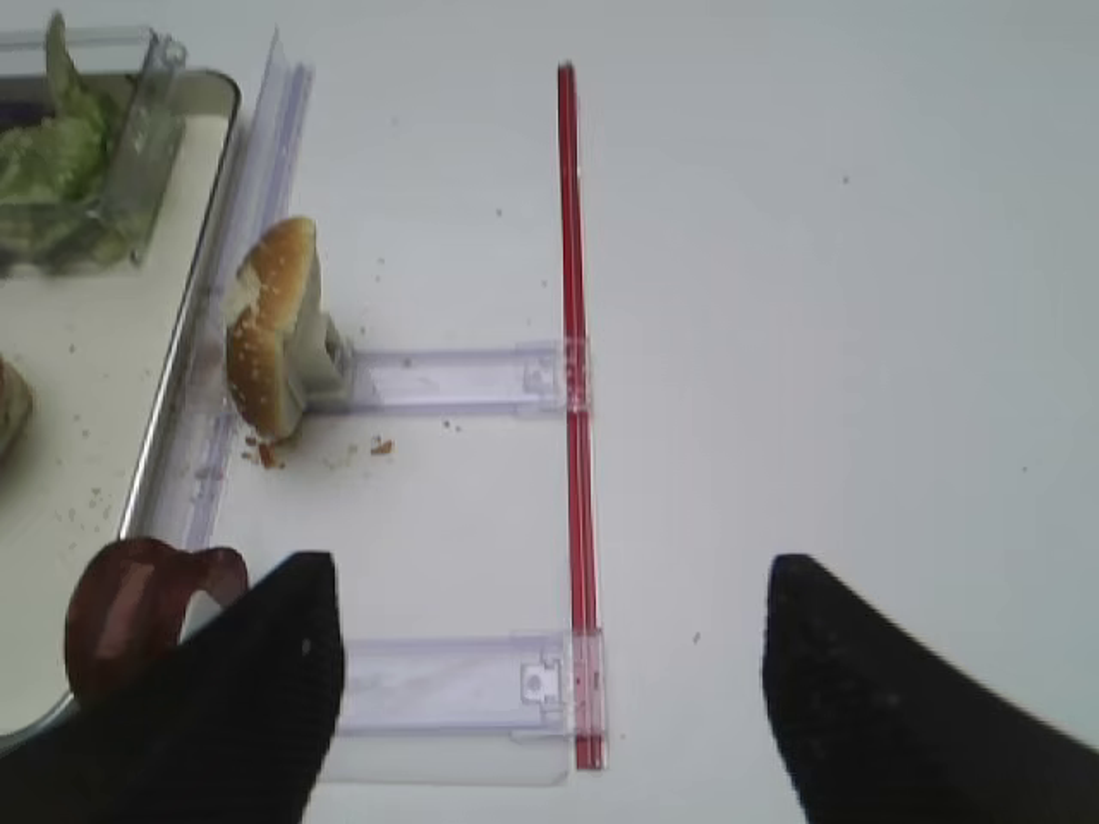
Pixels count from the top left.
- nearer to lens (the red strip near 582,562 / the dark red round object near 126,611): dark red round object
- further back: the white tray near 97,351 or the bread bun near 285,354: white tray
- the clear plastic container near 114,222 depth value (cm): 42.6
